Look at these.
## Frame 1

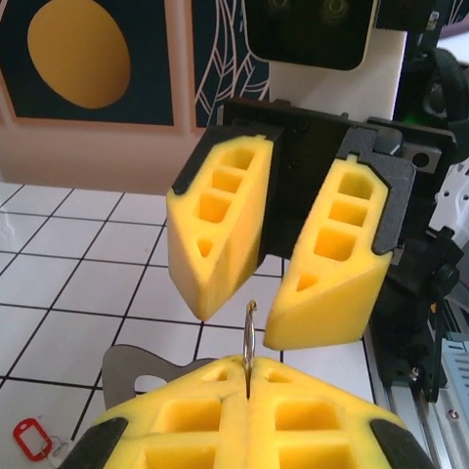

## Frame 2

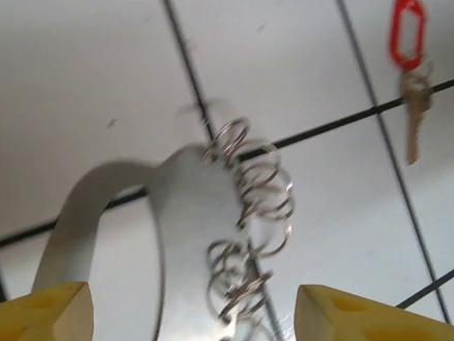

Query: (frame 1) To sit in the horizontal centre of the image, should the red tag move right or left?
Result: Right
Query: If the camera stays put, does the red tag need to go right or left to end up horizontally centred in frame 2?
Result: Left
